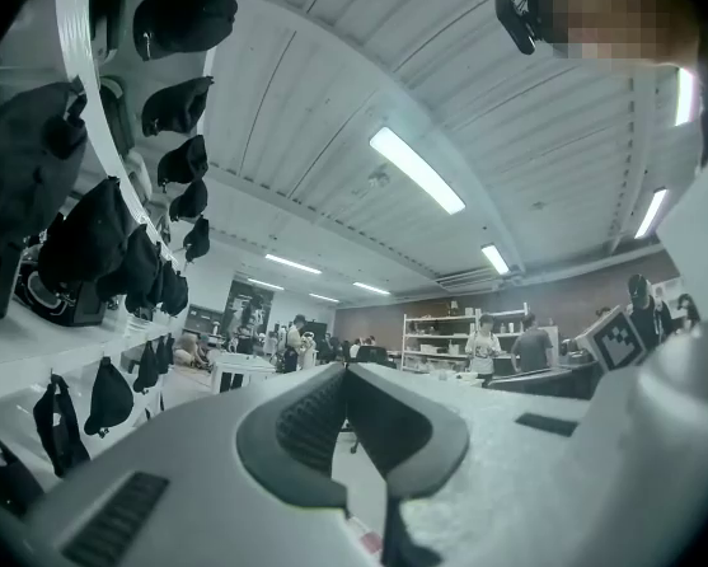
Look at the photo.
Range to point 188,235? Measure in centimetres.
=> 93.7 centimetres
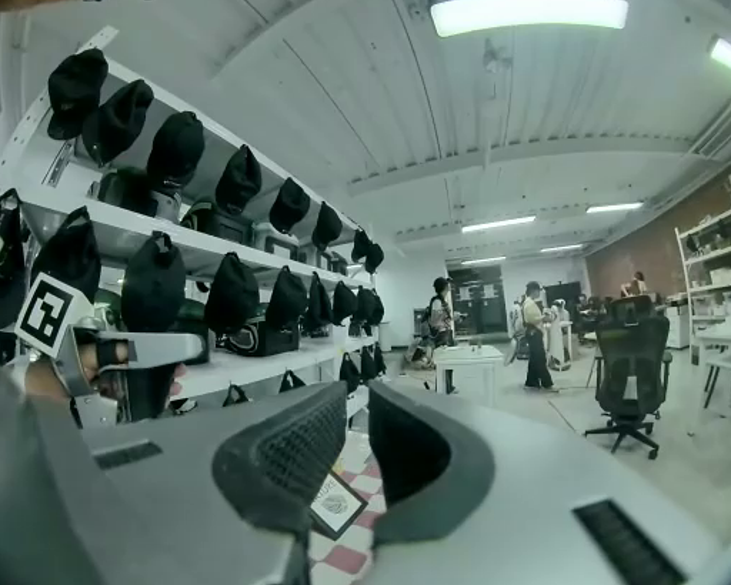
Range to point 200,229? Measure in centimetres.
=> 65.8 centimetres
